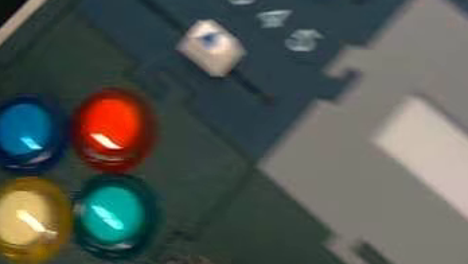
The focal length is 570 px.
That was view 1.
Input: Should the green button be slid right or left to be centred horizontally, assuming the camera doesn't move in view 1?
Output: Right.
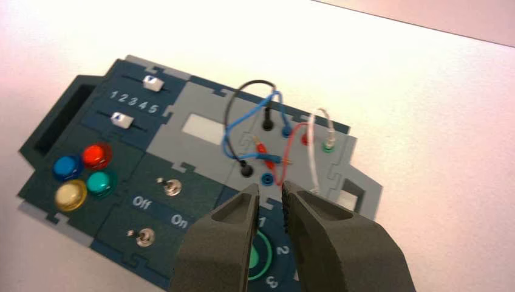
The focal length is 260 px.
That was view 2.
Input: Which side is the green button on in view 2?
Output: Left.
